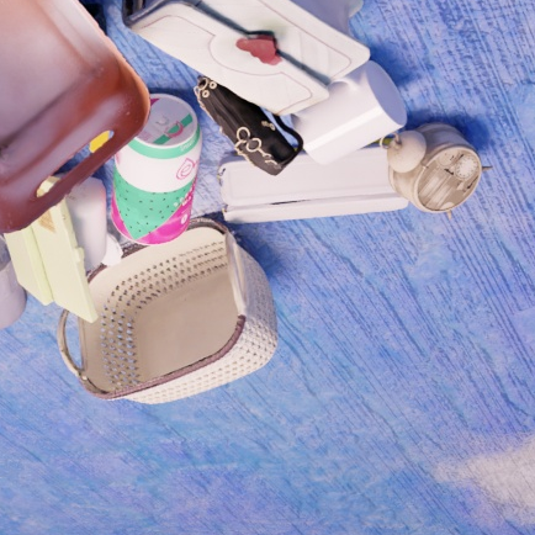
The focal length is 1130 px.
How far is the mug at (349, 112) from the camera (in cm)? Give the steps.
Edges: (303, 149), (400, 94)
Real span ~ 11.1 cm
Span in pixels = sqrt((400 - 303)**2 + (149 - 94)**2) = 112 px
Depth = focal length * real span / span in pixels = 1130 * 11.1 / 112 = 112.0 cm
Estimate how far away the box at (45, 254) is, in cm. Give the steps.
Edges: (55, 205), (93, 322)
Real span ~ 13.5 cm
Span in pixels = sqrt((93 - 55)**2 + (322 - 205)**2) = 123 px
Depth = focal length * real span / span in pixels = 1130 * 13.5 / 123 = 124.0 cm
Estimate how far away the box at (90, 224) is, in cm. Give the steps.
Edges: (86, 178), (112, 265)
Real span ~ 10.3 cm
Span in pixels = sqrt((112 - 86)**2 + (265 - 178)**2) = 91 px
Depth = focal length * real span / span in pixels = 1130 * 10.3 / 91 = 127.9 cm
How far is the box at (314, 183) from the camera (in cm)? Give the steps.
Edges: (220, 192), (389, 176)
Real span ~ 19.0 cm
Span in pixels = sqrt((389 - 220)**2 + (192 - 176)**2) = 170 px
Depth = focal length * real span / span in pixels = 1130 * 19.0 / 170 = 126.3 cm
